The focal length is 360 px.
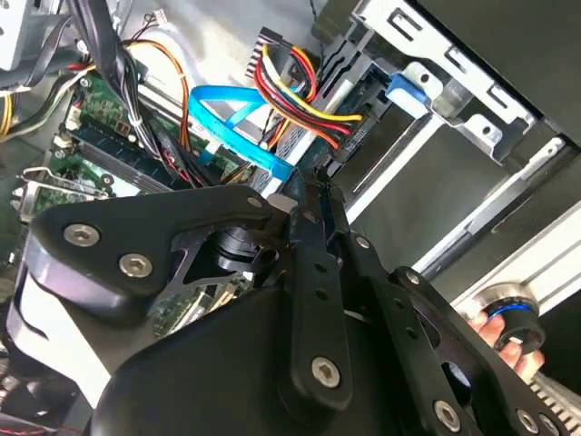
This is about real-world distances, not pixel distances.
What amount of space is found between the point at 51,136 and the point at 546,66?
13.90 inches

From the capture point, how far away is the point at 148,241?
77mm

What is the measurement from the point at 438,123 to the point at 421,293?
3.08 inches

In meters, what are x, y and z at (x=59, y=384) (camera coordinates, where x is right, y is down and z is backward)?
(-0.202, 0.148, -0.313)

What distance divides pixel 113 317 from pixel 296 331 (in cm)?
3.4

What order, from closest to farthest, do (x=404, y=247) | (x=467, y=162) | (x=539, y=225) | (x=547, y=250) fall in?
(x=539, y=225) < (x=467, y=162) < (x=404, y=247) < (x=547, y=250)

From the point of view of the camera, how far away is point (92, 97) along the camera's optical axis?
11.24 inches

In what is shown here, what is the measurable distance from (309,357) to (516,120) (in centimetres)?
13.3

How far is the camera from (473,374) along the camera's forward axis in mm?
93

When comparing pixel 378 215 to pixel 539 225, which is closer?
pixel 539 225

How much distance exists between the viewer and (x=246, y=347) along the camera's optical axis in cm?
6.8

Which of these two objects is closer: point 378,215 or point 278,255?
point 278,255

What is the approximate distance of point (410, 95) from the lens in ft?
0.45

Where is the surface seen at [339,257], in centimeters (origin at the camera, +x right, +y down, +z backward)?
(1.7, 1.4, -12.3)

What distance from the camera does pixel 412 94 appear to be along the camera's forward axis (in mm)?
140

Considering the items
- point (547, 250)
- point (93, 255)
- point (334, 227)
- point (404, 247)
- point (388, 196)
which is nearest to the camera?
point (93, 255)

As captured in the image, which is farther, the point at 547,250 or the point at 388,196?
the point at 547,250

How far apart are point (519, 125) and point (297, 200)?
0.09 metres

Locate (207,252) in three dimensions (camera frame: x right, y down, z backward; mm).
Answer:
(-24, 11, -107)

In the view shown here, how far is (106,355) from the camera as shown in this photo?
2.42 inches

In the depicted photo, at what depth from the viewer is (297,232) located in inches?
4.25

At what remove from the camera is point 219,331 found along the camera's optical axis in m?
0.07

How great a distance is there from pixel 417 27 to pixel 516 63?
36 millimetres
